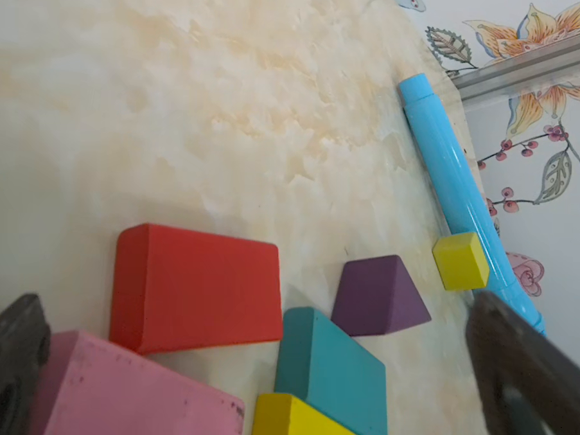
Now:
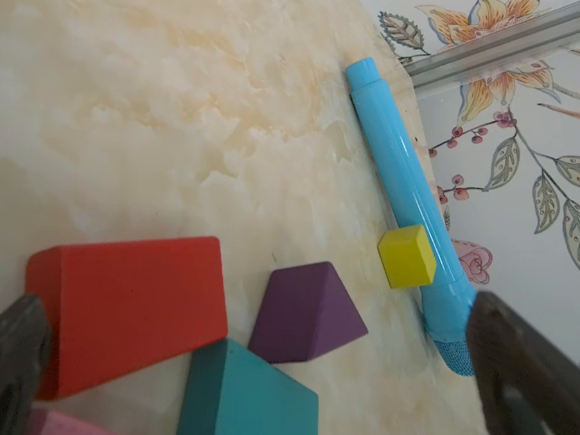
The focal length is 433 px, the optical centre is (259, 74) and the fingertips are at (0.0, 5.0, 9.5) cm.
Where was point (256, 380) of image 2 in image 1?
[338, 346]
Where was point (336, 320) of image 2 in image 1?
[405, 304]
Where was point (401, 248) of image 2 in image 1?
[455, 253]
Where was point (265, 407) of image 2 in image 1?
[346, 369]
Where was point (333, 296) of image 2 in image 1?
[402, 284]
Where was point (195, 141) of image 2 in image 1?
[282, 148]
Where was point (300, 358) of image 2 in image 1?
[376, 331]
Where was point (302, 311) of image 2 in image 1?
[375, 295]
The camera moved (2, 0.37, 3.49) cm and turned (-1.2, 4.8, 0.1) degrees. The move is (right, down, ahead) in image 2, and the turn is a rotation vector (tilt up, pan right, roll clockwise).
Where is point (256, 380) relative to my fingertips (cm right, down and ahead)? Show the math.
Match in image 1: (338, 346)
Lens distortion: small
With the camera's turn undone = (338, 346) rotated by (1.2, -4.8, -0.1) degrees = (301, 330)
Disparity in y = 330 - 380 = -50 px
Pixels from centre = 330 - 74 = 256 px
Depth = (focal length × move down - pixels from centre × move ahead) / disparity = (433 × 0.37 - 256 × 3.49) / (-50) = (160.21 - 893.44) / (-50) = -733.23 / (-50) = 14.7 cm
Right of the camera ≈ -0.1 cm
Down from the camera ≈ 9.8 cm
Offset = (right, down, depth) - fingertips = (-0.1, 9.8, 14.7) - (0.0, 5.0, 9.5) = (-0.1, 4.8, 5.2) cm
Between the fingers? no
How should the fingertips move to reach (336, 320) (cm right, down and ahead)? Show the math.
Match in image 1: (405, 304)
Lens distortion: small
With the camera's turn undone = (405, 304) rotated by (1.2, -4.8, -0.1) degrees = (365, 287)
Disparity in y = 287 - 320 = -33 px
Pixels from centre = 287 - 74 = 213 px
Depth = (focal length × move down - pixels from centre × move ahead) / disparity = (433 × 0.37 - 213 × 3.49) / (-33) = (160.21 - 743.37) / (-33) = -583.16 / (-33) = 17.7 cm
Right of the camera ≈ 3.2 cm
Down from the camera ≈ 9.4 cm
Offset = (right, down, depth) - fingertips = (3.2, 9.4, 17.7) - (0.0, 5.0, 9.5) = (3.2, 4.4, 8.2) cm
Between the fingers? no
